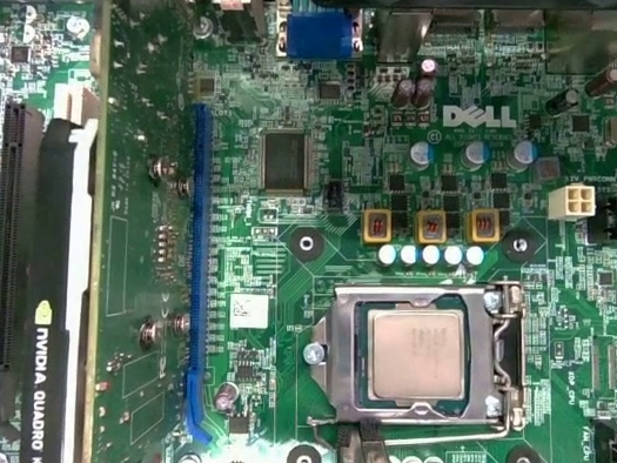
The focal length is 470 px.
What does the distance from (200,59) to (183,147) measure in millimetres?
45

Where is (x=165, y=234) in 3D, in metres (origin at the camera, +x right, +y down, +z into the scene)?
(-0.039, 0.001, 0.127)

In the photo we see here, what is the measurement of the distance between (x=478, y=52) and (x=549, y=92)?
2.9 centimetres

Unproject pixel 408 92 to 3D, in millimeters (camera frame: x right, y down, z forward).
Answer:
(34, -47, 157)

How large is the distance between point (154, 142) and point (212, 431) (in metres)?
0.099

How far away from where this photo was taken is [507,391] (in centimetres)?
15.3

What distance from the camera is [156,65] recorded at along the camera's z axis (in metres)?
0.121

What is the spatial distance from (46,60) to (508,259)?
0.593 feet

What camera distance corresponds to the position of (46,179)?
3.80 inches

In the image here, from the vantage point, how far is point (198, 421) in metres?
0.146

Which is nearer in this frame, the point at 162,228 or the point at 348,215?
the point at 162,228

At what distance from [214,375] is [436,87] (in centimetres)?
12.9

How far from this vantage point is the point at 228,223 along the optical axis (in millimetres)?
165

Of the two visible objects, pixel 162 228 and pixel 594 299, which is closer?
pixel 162 228

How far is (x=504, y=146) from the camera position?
0.165m

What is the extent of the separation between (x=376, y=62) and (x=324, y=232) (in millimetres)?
64

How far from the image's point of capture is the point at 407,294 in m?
0.156

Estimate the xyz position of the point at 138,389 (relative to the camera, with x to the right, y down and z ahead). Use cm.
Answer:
(-4.0, 3.8, 11.0)

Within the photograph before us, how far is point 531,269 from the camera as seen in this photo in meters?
0.160

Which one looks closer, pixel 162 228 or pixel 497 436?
pixel 162 228

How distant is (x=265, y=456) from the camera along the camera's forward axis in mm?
157
